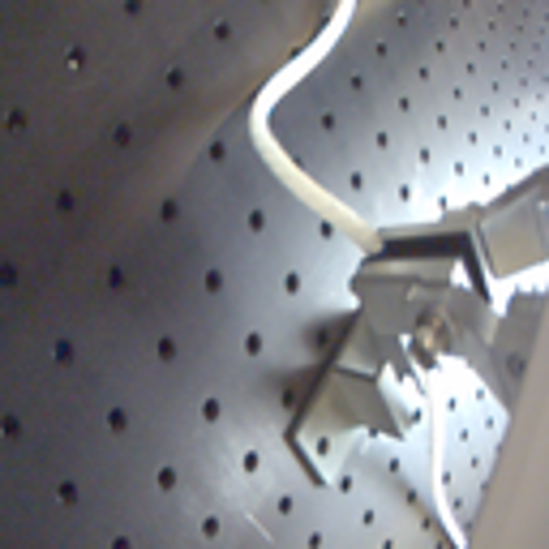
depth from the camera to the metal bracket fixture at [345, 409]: 19.9 centimeters
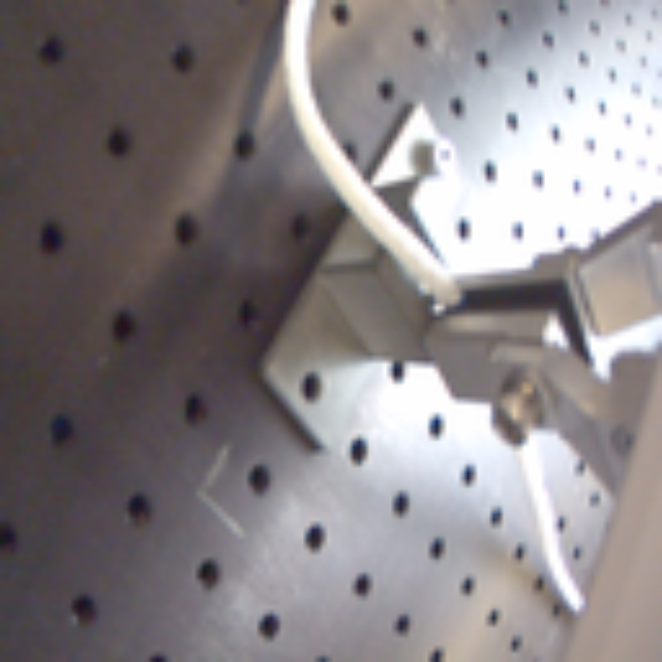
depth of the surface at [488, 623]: 22.0 centimeters
